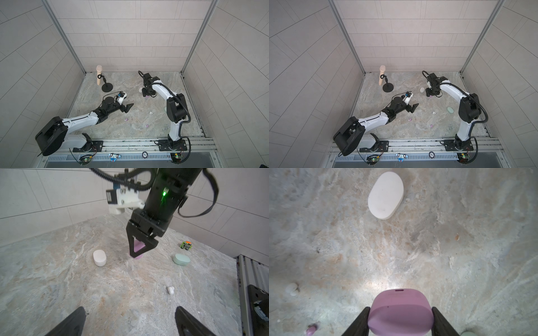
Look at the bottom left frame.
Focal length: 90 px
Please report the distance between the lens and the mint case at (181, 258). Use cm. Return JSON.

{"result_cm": 36.4}

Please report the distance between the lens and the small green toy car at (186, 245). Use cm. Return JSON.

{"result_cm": 44.6}

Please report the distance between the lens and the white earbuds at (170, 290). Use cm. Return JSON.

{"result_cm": 27.6}

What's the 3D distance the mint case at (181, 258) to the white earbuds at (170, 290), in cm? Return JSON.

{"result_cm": 14.5}

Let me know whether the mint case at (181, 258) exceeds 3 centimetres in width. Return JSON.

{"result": true}

